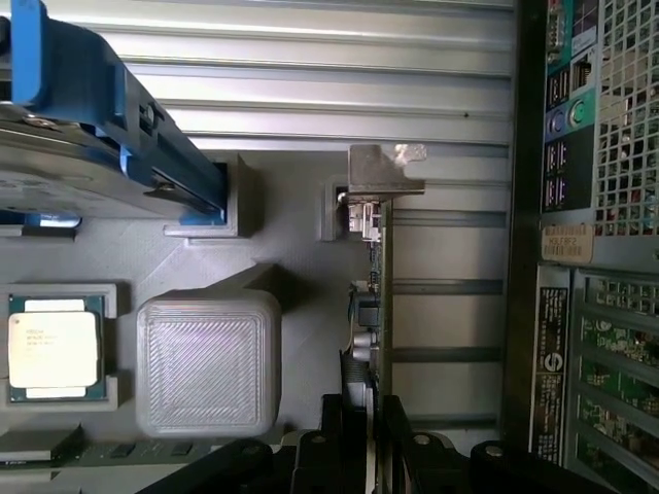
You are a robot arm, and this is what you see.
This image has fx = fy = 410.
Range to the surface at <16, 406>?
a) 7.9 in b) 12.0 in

a

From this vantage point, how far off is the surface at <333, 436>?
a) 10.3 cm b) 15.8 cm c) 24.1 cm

a

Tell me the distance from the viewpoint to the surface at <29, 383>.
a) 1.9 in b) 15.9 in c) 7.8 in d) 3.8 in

c

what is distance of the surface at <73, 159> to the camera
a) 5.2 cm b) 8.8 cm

b

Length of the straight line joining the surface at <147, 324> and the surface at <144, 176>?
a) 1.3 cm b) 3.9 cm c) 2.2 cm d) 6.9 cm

b

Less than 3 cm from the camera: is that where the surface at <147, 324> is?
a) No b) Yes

a

